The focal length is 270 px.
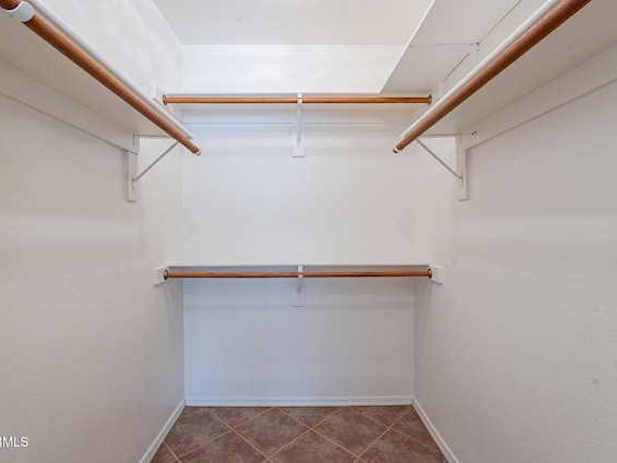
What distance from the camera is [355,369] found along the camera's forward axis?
196 centimetres

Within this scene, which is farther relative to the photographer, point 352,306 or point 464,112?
point 352,306

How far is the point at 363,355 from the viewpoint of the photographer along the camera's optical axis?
1963mm

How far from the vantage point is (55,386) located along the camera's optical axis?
87 centimetres

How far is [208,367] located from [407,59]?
7.49ft

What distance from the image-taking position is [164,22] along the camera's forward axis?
165 cm

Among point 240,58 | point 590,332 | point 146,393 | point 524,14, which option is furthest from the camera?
point 240,58

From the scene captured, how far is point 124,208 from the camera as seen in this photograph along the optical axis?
1237 millimetres

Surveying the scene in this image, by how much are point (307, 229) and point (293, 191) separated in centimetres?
29

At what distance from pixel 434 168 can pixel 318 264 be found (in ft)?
3.06

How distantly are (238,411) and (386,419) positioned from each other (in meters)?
1.01

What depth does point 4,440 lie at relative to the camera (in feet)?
2.33

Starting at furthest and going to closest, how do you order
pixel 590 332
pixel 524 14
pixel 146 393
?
pixel 146 393, pixel 524 14, pixel 590 332

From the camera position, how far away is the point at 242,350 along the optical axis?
1.93m

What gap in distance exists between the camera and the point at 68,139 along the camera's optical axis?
949mm

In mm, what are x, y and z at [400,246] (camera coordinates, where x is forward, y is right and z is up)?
(1963, 652, -109)

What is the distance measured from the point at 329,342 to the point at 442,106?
161 centimetres

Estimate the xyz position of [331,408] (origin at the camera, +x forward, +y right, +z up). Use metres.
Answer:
(1.91, 0.15, -1.25)

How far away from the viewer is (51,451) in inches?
33.3

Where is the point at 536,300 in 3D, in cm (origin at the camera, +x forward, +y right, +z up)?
(97, 78, -24)

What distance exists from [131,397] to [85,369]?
15.7 inches

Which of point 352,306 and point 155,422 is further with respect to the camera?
point 352,306
